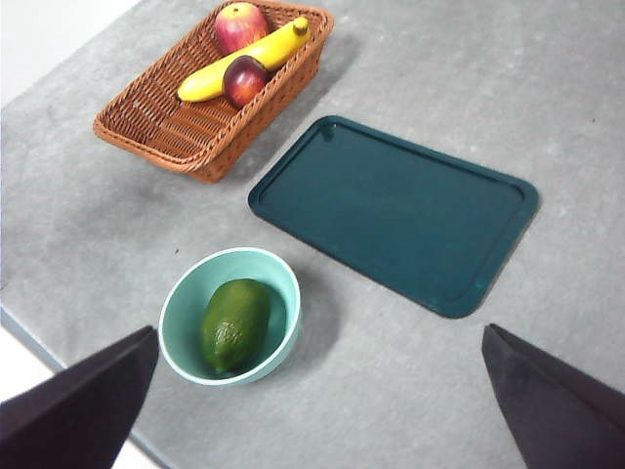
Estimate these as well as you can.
To keep the part of the pale teal bowl at (181, 294) in view, which half of the photo should you cover, the left or right?
Answer:
Right.
Turn this photo upside down. Is the avocado then to the left or right of the gripper?
Answer:
Right.
Which side should I shove the pale teal bowl at (181, 294) from, right or left, so it slides out of the frame across the more distant side edge?
Answer:
Left.
